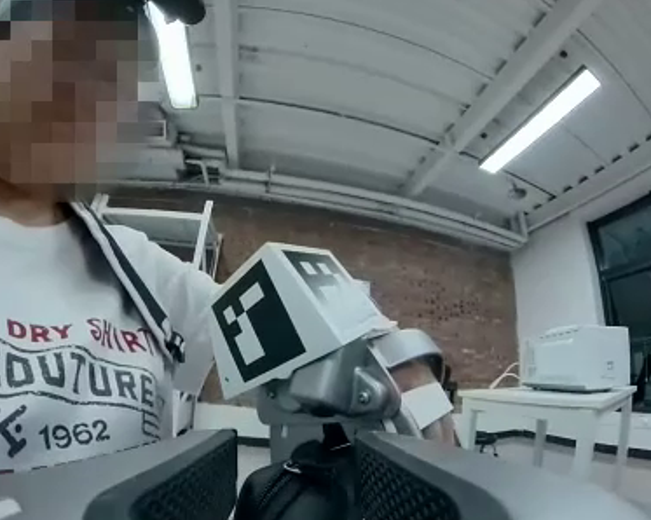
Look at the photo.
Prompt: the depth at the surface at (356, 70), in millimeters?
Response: about 1895 mm

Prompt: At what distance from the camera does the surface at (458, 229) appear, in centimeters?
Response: about 309.5 cm

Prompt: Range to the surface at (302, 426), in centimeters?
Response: about 13.5 cm

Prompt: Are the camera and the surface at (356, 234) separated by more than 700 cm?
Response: nope

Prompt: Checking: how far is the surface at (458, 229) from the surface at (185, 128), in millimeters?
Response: about 3196 mm

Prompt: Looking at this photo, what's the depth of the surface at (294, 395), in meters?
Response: about 0.110 m

